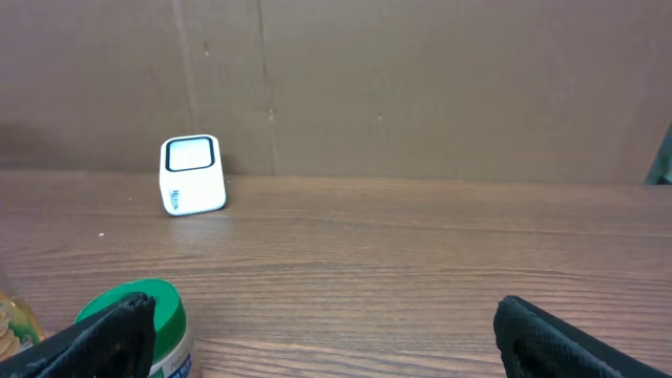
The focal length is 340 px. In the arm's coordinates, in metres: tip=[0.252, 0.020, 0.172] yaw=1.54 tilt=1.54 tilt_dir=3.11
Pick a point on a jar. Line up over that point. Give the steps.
Jar: pixel (173, 361)
Where the gripper would land: below the image
Error right in the image: about -0.111 m
Error up in the image: about 0.084 m
Image right, in the arm's axes = (cos(yaw), sin(yaw)) = (cos(1.54), sin(1.54)) = (0.031, 1.000)
Image up, in the arm's axes = (-sin(yaw), cos(yaw)) = (-1.000, 0.031)
Move = error right * image right + error up * image up = -0.111 * (0.031, 1.000) + 0.084 * (-1.000, 0.031) = (-0.087, -0.108) m
New position = tip + move = (0.252, 0.020) + (-0.087, -0.108) = (0.165, -0.088) m
Length of the move = sqrt((-0.087)^2 + (-0.108)^2) = 0.139 m
Lined up before the move (within 0.02 m)? 0.139 >= 0.02, so no
